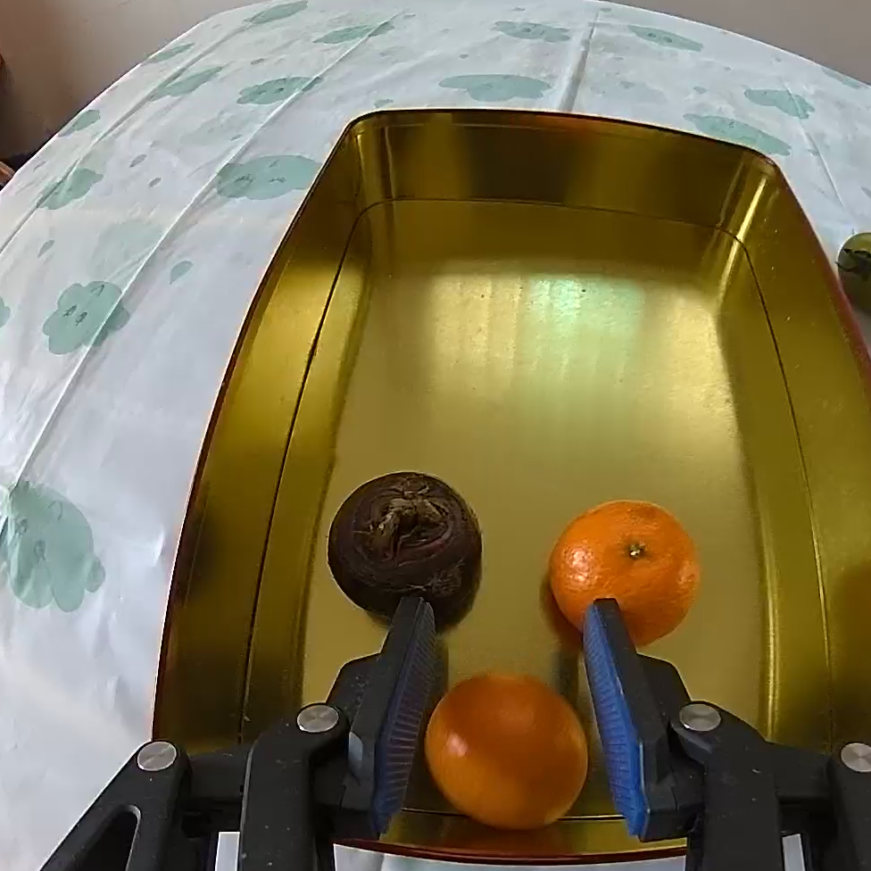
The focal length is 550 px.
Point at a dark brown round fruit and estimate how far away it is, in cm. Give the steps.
Location: (403, 534)
Endpoints: (329, 531), (479, 558)
Apparent span = sqrt((479 - 329)^2 + (558 - 531)^2) = 152 px
Actual span: about 3.9 cm
Depth = focal length * actual span / apparent span = 550 * 3.9 / 152 = 14.1 cm
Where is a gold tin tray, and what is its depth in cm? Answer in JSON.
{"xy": [547, 311], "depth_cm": 19.9}
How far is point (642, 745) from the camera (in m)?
0.071
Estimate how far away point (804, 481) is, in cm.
17.2
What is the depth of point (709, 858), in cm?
5.0
